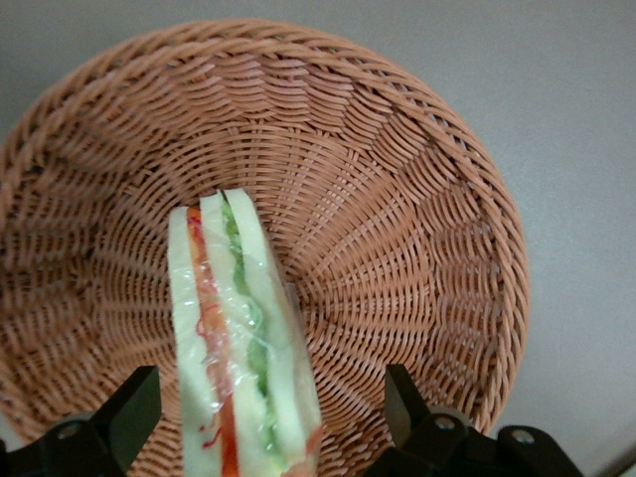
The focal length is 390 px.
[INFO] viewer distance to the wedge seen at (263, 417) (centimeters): 16.6
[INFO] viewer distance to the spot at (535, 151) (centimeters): 23.3
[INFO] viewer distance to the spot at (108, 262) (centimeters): 23.8
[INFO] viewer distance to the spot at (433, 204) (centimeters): 21.7
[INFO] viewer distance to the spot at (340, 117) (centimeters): 20.7
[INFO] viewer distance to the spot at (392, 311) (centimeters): 24.2
